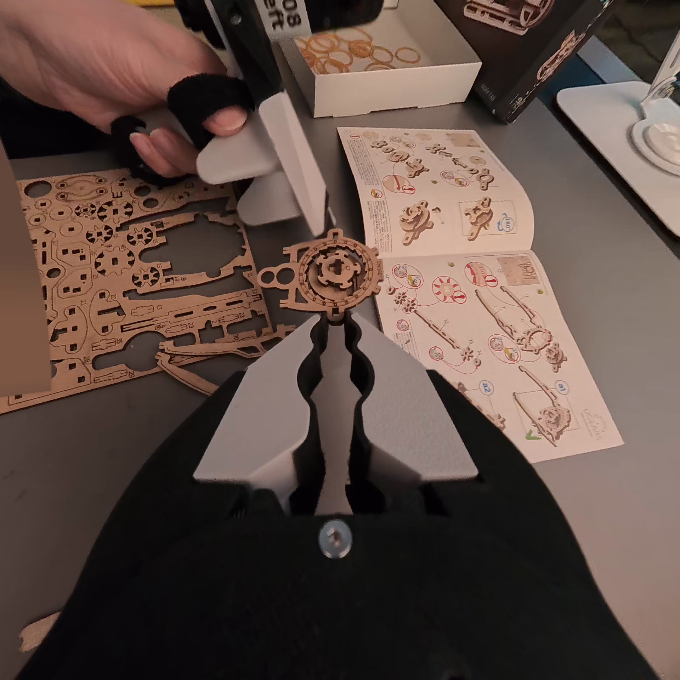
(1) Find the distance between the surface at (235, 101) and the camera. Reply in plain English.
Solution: The scene depth at the surface at (235, 101) is 141 mm.
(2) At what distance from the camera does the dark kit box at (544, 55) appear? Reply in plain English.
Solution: In this image, the depth of the dark kit box at (544, 55) is roughly 240 mm.
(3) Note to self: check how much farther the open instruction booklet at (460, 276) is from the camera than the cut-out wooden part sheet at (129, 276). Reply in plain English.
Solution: The depth gap between the cut-out wooden part sheet at (129, 276) and the farther open instruction booklet at (460, 276) is 30 mm.
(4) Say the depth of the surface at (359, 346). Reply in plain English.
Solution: Relative to the camera, the surface at (359, 346) sits at a depth of 107 mm.
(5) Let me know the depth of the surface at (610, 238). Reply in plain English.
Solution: The depth of the surface at (610, 238) is 254 mm.
